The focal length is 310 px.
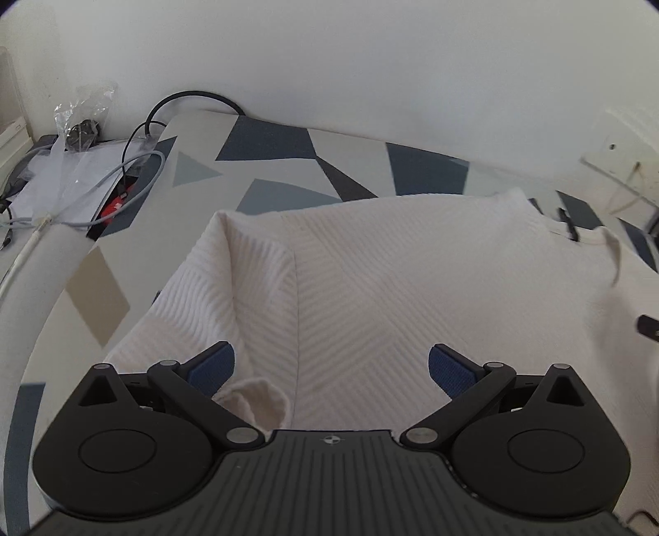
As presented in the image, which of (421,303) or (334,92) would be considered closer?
(421,303)

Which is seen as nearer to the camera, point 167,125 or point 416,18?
point 416,18

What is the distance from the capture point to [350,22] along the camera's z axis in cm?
24.6

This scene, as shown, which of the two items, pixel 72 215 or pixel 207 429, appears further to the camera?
pixel 72 215

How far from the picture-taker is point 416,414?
0.170 meters

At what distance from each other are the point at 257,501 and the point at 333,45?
367mm

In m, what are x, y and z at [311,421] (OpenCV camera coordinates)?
(-0.011, 0.088, 0.165)

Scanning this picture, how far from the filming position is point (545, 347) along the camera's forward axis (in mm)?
206

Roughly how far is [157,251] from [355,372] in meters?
0.189

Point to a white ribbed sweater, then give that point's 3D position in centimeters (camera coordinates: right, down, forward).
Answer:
(391, 280), at (4.7, 0.7, 23.0)

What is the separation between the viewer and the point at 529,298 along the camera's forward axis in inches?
9.05

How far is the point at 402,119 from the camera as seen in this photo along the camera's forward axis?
0.333 m

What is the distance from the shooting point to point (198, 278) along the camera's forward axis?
0.179 m

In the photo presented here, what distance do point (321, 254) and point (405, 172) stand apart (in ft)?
0.502

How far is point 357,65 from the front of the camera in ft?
0.938

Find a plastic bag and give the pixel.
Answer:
(82, 111)

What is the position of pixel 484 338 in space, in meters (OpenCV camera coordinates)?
(0.117, 0.050, 0.208)

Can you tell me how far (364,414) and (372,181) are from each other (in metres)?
0.220

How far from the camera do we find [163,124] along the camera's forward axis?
12.95 inches
